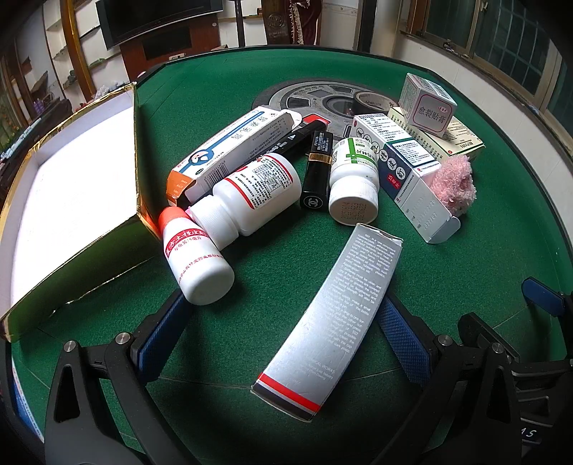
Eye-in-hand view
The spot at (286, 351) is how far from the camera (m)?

About 0.072m.

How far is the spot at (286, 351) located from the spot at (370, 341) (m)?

About 0.054m.

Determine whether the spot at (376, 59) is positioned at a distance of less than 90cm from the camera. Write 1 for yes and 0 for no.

1

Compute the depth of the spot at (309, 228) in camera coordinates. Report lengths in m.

About 0.136m.

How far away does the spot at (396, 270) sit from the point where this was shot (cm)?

About 12.3cm.

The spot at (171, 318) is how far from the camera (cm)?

About 8.3cm.

